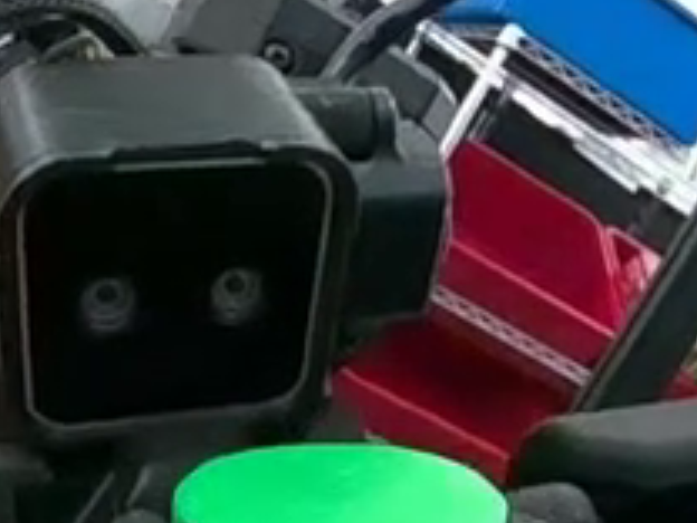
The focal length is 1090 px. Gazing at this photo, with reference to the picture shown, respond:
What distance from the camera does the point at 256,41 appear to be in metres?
0.22

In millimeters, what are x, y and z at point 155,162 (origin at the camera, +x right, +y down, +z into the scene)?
(-27, -13, 149)

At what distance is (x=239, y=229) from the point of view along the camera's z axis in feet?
0.52

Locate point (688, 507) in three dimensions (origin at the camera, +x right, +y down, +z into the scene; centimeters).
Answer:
(5.5, 4.0, 17.9)

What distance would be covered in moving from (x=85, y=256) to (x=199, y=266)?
0.056ft

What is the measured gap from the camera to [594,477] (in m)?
0.17

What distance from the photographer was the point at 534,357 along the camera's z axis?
2.26 meters

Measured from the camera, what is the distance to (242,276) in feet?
0.53

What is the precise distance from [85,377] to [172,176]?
32 millimetres

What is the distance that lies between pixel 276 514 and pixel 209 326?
0.234ft

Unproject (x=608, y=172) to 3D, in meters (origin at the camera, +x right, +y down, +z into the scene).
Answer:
(0.544, -0.181, 2.416)

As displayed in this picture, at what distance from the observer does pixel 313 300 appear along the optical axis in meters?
0.17

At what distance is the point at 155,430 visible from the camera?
0.16 meters

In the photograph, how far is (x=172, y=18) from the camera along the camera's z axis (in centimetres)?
23.5

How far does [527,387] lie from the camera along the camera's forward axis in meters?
2.35

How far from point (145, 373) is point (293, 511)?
7.0 cm
